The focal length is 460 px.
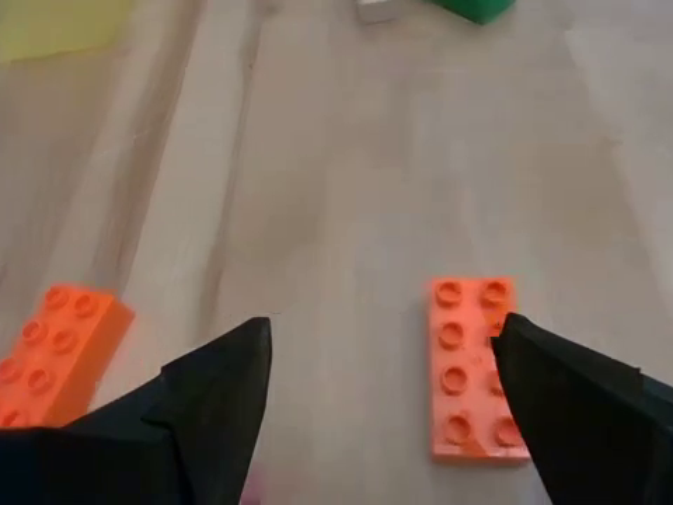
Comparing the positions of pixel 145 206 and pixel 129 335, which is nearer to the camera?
pixel 129 335

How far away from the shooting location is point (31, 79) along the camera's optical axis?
315 millimetres

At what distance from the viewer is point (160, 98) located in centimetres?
28.5

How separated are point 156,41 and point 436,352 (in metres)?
0.29

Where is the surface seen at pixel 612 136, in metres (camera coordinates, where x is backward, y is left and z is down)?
(-0.220, -0.136, -0.057)

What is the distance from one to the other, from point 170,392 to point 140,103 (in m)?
0.27

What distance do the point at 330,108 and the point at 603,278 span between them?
16.4cm

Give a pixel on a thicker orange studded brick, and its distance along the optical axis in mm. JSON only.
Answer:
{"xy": [45, 355], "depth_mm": 180}

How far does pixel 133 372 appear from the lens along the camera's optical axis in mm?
192

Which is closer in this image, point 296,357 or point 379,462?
point 379,462

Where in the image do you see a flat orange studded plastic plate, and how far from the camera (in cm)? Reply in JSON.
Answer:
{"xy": [471, 368], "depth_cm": 15.4}

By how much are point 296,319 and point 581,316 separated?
115mm

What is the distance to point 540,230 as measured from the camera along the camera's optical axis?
7.85 inches

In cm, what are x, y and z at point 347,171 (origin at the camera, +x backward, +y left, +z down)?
(-23.2, -0.5, -4.1)

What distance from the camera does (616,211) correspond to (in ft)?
0.65

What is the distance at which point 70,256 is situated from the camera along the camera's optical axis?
230mm

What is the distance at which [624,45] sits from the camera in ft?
0.83

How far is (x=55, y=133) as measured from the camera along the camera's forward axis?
0.28 meters

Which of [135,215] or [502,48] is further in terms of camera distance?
[502,48]
